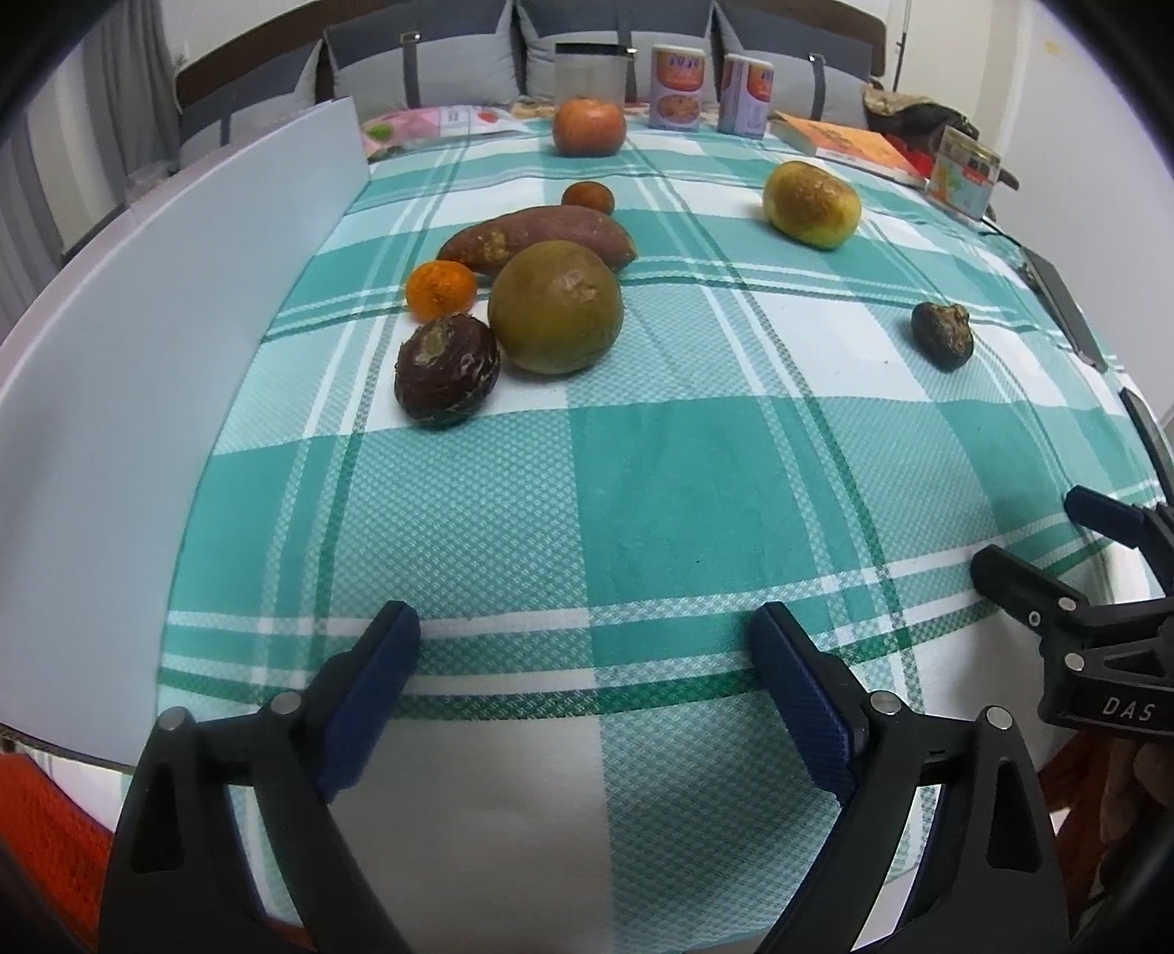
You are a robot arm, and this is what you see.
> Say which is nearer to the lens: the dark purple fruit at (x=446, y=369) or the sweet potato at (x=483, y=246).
dark purple fruit
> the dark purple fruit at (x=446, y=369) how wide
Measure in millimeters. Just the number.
40
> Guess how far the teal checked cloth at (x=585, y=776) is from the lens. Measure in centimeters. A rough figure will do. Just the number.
9
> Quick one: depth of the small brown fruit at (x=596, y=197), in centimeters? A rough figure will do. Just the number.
22
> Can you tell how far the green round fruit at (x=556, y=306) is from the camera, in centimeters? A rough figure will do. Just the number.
14
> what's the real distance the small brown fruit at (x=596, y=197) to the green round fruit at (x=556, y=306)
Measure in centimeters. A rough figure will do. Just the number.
14
